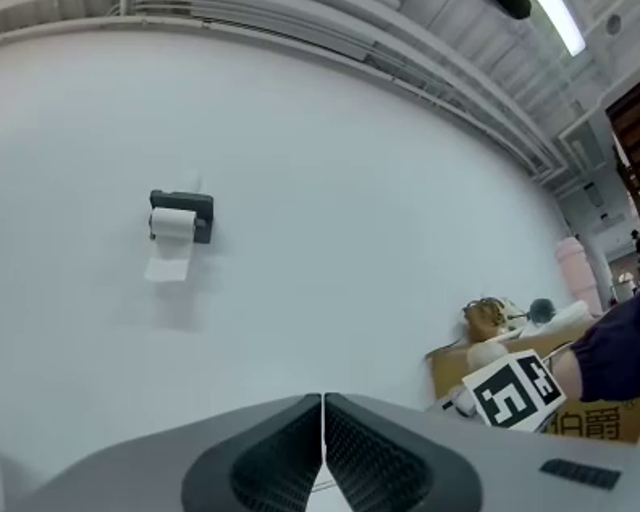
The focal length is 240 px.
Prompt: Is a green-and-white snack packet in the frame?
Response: no

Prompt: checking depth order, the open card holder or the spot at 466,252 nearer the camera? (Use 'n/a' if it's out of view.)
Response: n/a

Prompt: Order the spot at 272,205 and the toilet roll holder by distance to the camera: which is closest? (Use 'n/a' if it's out of view.)
Response: the toilet roll holder

Prompt: The spot at 357,480 and the spot at 120,391: distance?
Response: 61.2 cm

